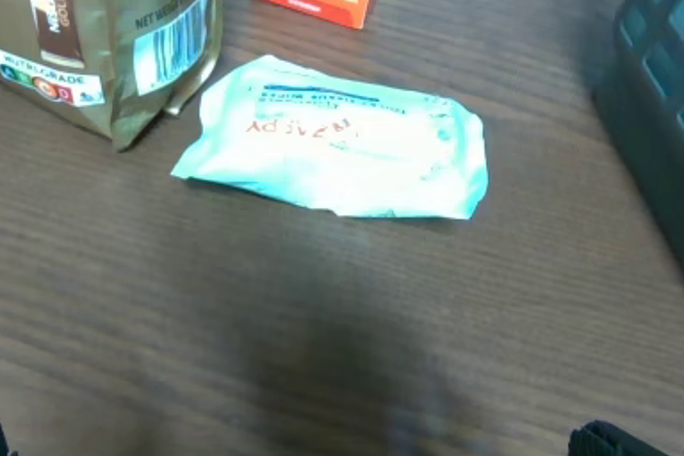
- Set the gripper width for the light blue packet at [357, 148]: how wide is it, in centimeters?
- 5.6 centimeters
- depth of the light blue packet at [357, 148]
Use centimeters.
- 23.4 centimeters
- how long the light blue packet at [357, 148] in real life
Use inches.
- 5.0 inches
